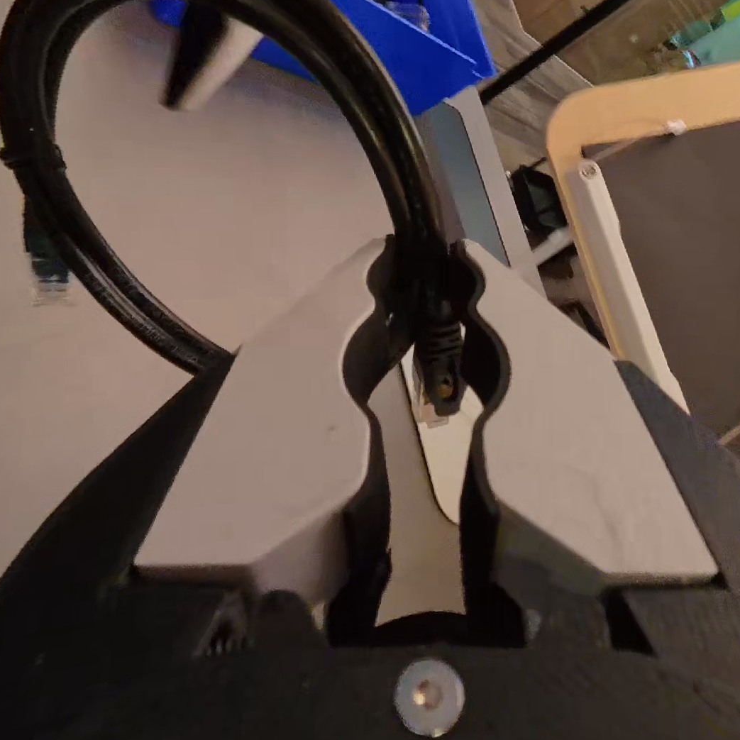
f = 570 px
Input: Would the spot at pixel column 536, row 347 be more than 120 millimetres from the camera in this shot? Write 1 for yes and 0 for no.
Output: 0
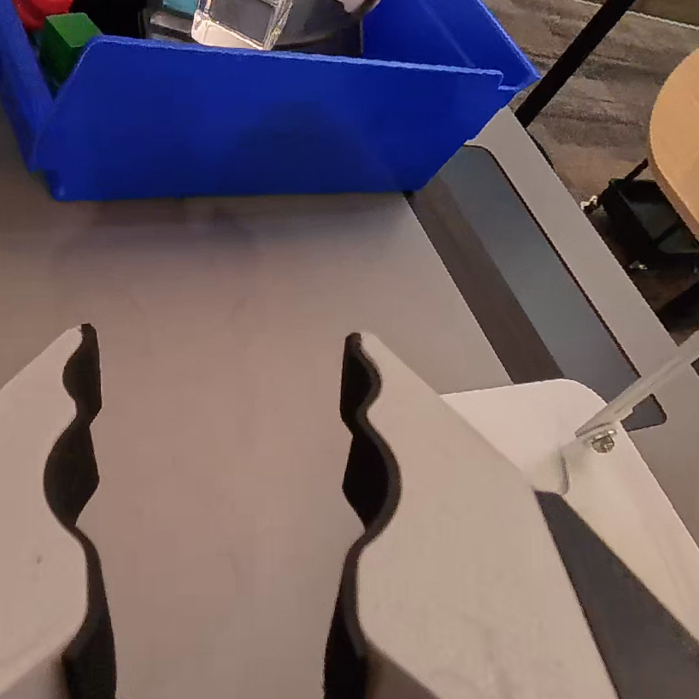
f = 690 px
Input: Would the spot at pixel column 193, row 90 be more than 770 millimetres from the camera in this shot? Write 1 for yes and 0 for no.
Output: 0
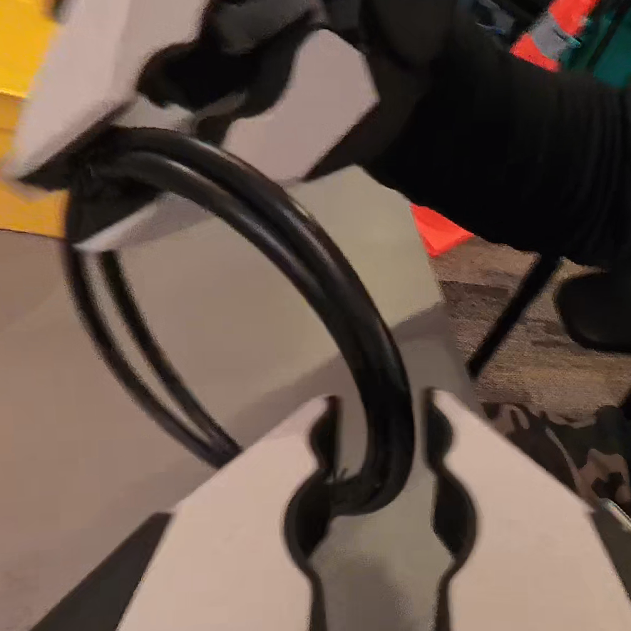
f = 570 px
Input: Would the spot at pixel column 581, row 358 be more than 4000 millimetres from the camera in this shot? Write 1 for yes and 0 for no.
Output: 0
